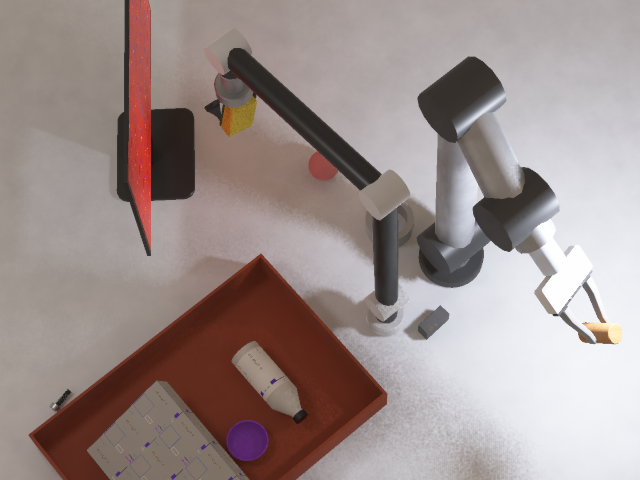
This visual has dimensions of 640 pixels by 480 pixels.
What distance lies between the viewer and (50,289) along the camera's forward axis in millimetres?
3256

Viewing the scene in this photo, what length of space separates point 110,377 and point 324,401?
43.8cm

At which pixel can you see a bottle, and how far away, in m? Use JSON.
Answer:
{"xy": [269, 381], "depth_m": 3.097}

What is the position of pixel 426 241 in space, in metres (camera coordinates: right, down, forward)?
(0.217, 0.003, 3.131)

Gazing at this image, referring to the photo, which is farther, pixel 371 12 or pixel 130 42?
pixel 371 12

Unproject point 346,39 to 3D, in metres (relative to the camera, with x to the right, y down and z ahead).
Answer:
(0.060, -0.454, 3.476)

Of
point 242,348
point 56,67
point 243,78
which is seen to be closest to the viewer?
point 243,78

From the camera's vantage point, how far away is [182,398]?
3154 millimetres

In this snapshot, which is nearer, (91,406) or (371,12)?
(91,406)

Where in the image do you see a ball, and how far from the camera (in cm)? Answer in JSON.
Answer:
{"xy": [321, 167], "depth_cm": 328.6}

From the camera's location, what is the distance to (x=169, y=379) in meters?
3.17

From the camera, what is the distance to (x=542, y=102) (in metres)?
3.40

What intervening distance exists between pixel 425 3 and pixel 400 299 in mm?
785

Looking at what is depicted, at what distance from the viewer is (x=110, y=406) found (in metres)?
3.15

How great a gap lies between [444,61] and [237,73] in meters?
0.74

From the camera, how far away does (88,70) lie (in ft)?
11.35

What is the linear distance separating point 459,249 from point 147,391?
689mm

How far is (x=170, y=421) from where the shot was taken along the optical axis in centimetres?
302.1

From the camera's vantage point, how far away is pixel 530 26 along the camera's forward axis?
11.416 feet
